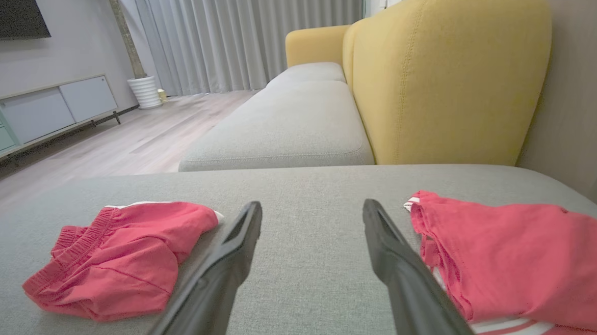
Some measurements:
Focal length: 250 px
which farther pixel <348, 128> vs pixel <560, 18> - pixel <348, 128>
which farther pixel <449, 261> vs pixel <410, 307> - pixel <449, 261>
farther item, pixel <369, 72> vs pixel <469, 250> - pixel <369, 72>
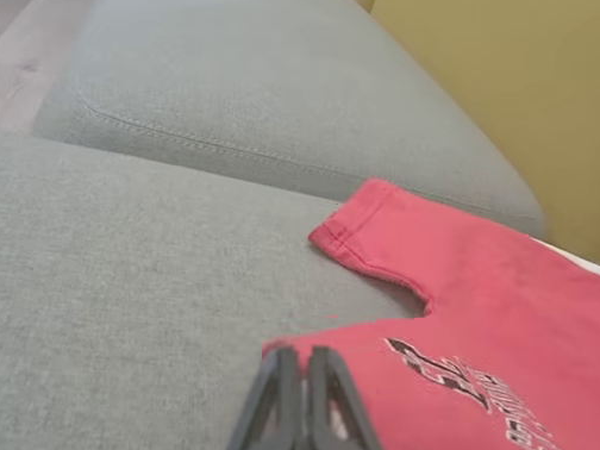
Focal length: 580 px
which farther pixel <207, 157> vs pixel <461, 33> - pixel <461, 33>
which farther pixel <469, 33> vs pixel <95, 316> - pixel <469, 33>
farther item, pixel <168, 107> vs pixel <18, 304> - pixel <168, 107>
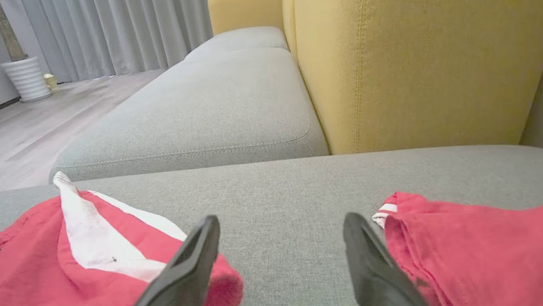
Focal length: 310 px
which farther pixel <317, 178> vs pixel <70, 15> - pixel <70, 15>
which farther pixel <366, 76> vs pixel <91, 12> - pixel <91, 12>
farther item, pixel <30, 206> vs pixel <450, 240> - pixel <30, 206>
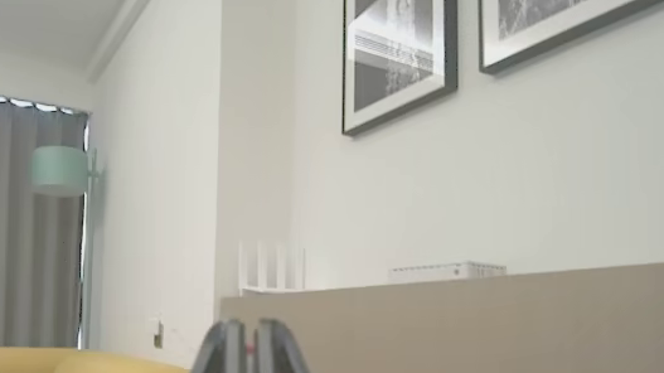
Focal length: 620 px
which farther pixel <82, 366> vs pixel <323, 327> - pixel <82, 366>
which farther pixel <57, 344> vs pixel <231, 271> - pixel <57, 344>
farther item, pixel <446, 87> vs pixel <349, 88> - pixel <349, 88>
